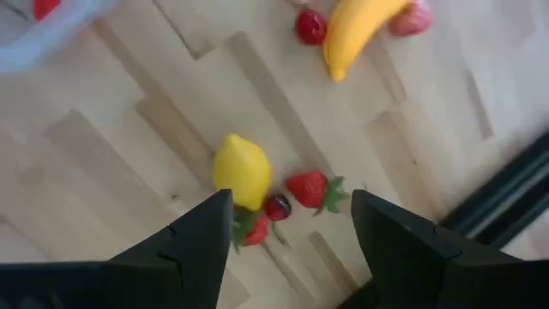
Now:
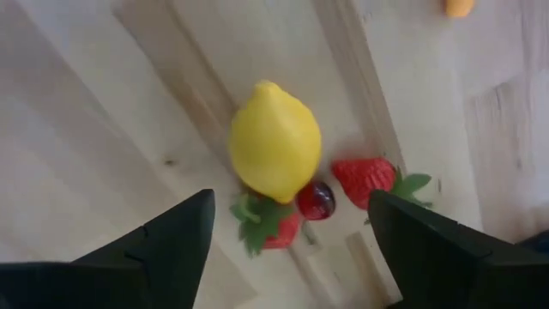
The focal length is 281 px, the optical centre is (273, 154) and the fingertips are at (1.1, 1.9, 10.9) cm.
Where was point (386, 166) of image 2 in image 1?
[318, 175]
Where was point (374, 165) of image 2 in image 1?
[310, 175]
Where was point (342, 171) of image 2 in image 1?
[291, 183]
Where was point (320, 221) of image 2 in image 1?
[282, 221]
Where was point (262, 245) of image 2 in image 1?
[243, 241]
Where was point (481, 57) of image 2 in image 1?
[364, 100]
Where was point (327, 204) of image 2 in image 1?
[285, 208]
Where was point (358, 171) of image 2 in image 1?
[302, 182]
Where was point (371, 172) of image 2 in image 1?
[308, 180]
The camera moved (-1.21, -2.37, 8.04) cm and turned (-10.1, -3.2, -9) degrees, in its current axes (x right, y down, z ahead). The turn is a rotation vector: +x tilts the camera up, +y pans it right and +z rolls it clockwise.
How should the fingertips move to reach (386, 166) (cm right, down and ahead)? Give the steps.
Same point in image 1: (318, 175)
Lens distortion: small
Without the rotation = (318, 175) rotated by (10.1, 3.2, 9) degrees = (334, 134)
Shift in x = 334 − 386 = -52 px
Pixels from centre = 334 − 273 = 61 px
Depth = (focal length × move right − pixels from centre × move ahead) / shift = (281 × (-1.21) − 61 × 8.04) / (-52) = (-340.01 − 490.44) / (-52) = -830.45 / (-52) = 16.0 cm
Right of the camera = (x − centre x) × depth / focal length = (386 − 273) × 16.0 / 281 = 6.4 cm
Down from the camera = (y − centre y) × depth / focal length = (166 − 154) × 16.0 / 281 = 0.7 cm
Offset = (right, down, depth) − fingertips = (6.4, 0.7, 16.0) − (1.1, 1.9, 10.9) = (5.3, -1.2, 5.1) cm
Would closing now pinch that exact spot? no
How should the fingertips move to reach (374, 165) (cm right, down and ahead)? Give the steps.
Same point in image 1: (310, 175)
Lens distortion: small
Without the rotation = (310, 175) rotated by (10.1, 3.2, 9) degrees = (326, 132)
Shift in x = 326 − 374 = -48 px
Pixels from centre = 326 − 273 = 53 px
Depth = (focal length × move right − pixels from centre × move ahead) / shift = (281 × (-1.21) − 53 × 8.04) / (-48) = (-340.01 − 426.12) / (-48) = -766.13 / (-48) = 16.0 cm
Right of the camera = (x − centre x) × depth / focal length = (374 − 273) × 16.0 / 281 = 5.8 cm
Down from the camera = (y − centre y) × depth / focal length = (165 − 154) × 16.0 / 281 = 0.6 cm
Offset = (right, down, depth) − fingertips = (5.8, 0.6, 16.0) − (1.1, 1.9, 10.9) = (4.7, -1.3, 5.1) cm
Would closing now pinch that exact spot? no
